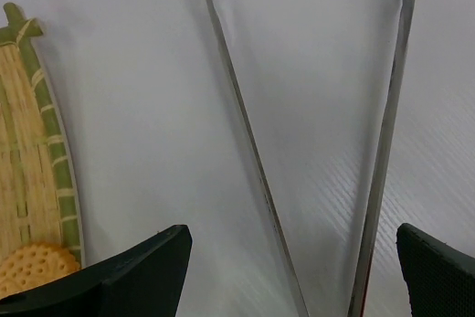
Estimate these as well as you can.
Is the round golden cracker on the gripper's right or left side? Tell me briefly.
Left, as far as I can tell.

